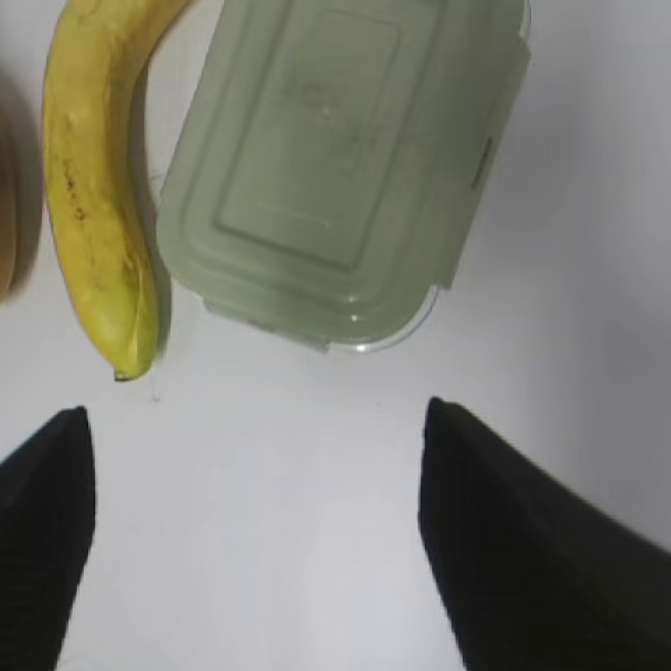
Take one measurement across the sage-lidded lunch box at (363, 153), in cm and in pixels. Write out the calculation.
Actual size ~ 10.6 cm
Opposite edges: (193, 96), (481, 194)
Apparent size = sqrt((481 - 193)**2 + (194 - 96)**2) = 304 px
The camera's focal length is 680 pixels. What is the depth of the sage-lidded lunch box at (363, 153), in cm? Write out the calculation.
Distance from the camera = focal length * actual size / apparent size = 680 * 10.6 / 304 = 23.7 cm
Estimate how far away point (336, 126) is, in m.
0.230
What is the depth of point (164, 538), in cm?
30.0
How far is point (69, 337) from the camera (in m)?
0.318
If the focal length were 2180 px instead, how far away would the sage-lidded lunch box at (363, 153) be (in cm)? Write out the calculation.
Distance from the camera = focal length * actual size / apparent size = 2180 * 10.6 / 304 = 76.0 cm
